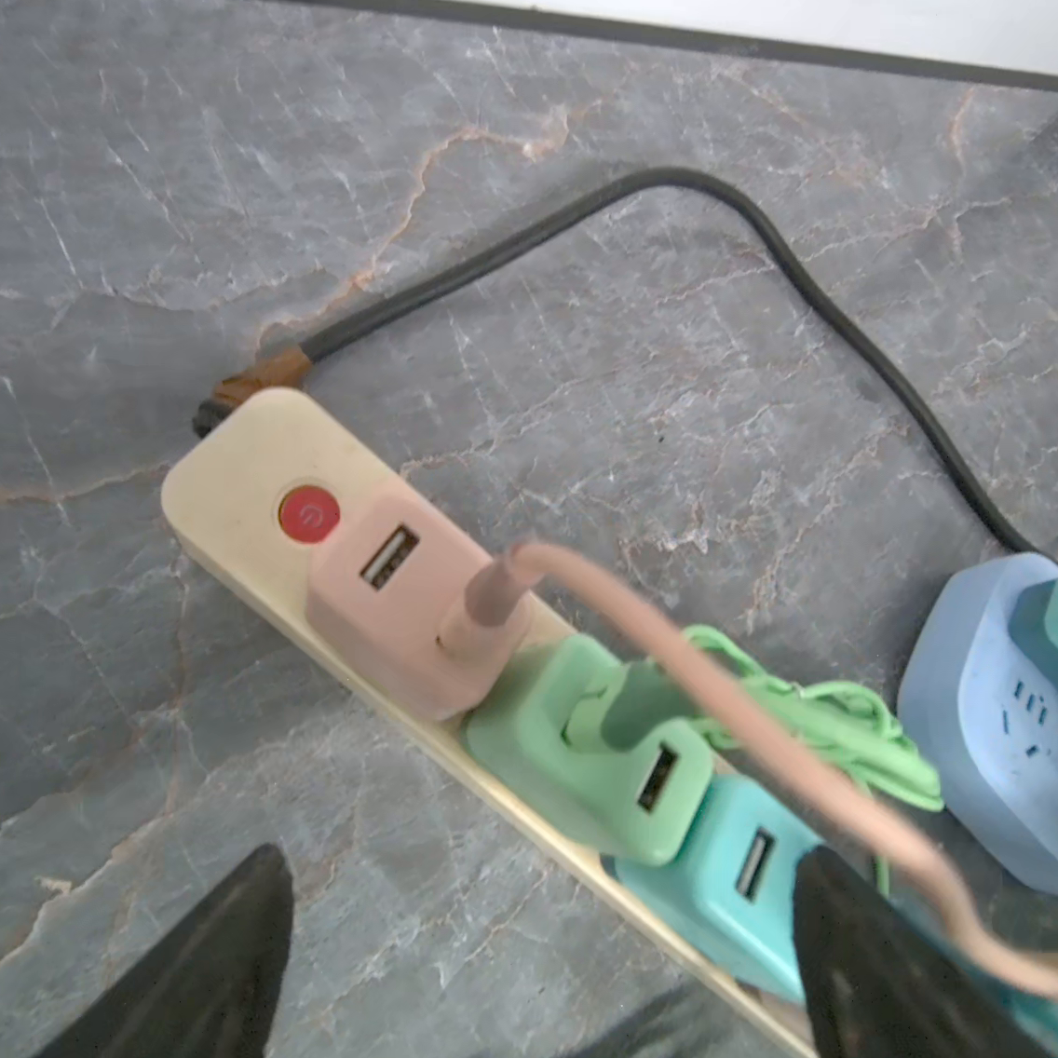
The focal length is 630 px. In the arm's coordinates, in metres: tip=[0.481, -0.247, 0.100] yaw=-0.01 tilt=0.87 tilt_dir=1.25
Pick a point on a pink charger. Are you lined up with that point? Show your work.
Pink charger: at (403, 604)
Going straight down, the gripper lands at: (432, 814)
Gap right in the picture: about -0.021 m
Gap up in the picture: about 0.039 m
Picture right, in the arm's axes = (cos(yaw), sin(yaw)) = (cos(-0.01), sin(-0.01)) = (1.000, -0.010)
Picture up, in the arm's axes = (-sin(yaw), cos(yaw)) = (0.010, 1.000)
Move = gap right * picture right + gap up * picture up = -0.021 * (1.000, -0.010) + 0.039 * (0.010, 1.000) = (-0.021, 0.039) m
Target = tip + move = (0.481, -0.247) + (-0.021, 0.039) = (0.460, -0.208) m
Length of the move = sqrt((-0.021)^2 + 0.039^2) = 0.044 m
Lined up (within 0.02 m)? 0.044 >= 0.02, so no
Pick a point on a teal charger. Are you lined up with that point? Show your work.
Teal charger: at (714, 894)
Going straight down, the gripper lands at: (432, 814)
Gap right in the picture: about 0.039 m
Gap up in the picture: about -0.009 m
Picture right, in the arm's axes = (cos(yaw), sin(yaw)) = (cos(-0.01), sin(-0.01)) = (1.000, -0.010)
Picture up, in the arm's axes = (-sin(yaw), cos(yaw)) = (0.010, 1.000)
Move = gap right * picture right + gap up * picture up = 0.039 * (1.000, -0.010) + (-0.009) * (0.010, 1.000) = (0.039, -0.009) m
Target = tip + move = (0.481, -0.247) + (0.039, -0.009) = (0.520, -0.256) m
Length of the move = sqrt(0.039^2 + (-0.009)^2) = 0.040 m
Lined up (within 0.02 m)? 0.040 >= 0.02, so no
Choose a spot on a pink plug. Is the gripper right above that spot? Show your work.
Pink plug: at (485, 604)
Going straight down, the gripper lands at: (432, 814)
Gap right in the picture: about -0.009 m (measured parallel to the ground, though from here the point appears right of the landing spot)
Gap up in the picture: about 0.038 m
Picture right, in the arm's axes = (cos(yaw), sin(yaw)) = (cos(-0.01), sin(-0.01)) = (1.000, -0.010)
Picture up, in the arm's axes = (-sin(yaw), cos(yaw)) = (0.010, 1.000)
Move = gap right * picture right + gap up * picture up = -0.009 * (1.000, -0.010) + 0.038 * (0.010, 1.000) = (-0.009, 0.038) m
Target = tip + move = (0.481, -0.247) + (-0.009, 0.038) = (0.472, -0.209) m
Length of the move = sqrt((-0.009)^2 + 0.038^2) = 0.039 m
Lined up (within 0.02 m)? 0.039 >= 0.02, so no
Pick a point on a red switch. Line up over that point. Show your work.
Red switch: at (306, 515)
Going straight down, the gripper lands at: (432, 814)
Gap right in the picture: about -0.042 m
Gap up in the picture: about 0.070 m
Picture right, in the arm's axes = (cos(yaw), sin(yaw)) = (cos(-0.01), sin(-0.01)) = (1.000, -0.010)
Picture up, in the arm's axes = (-sin(yaw), cos(yaw)) = (0.010, 1.000)
Move = gap right * picture right + gap up * picture up = -0.042 * (1.000, -0.010) + 0.070 * (0.010, 1.000) = (-0.041, 0.070) m
Target = tip + move = (0.481, -0.247) + (-0.041, 0.070) = (0.440, -0.177) m
Length of the move = sqrt((-0.041)^2 + 0.070^2) = 0.081 m
Lined up before moving (within 0.02 m)? 0.081 >= 0.02, so no
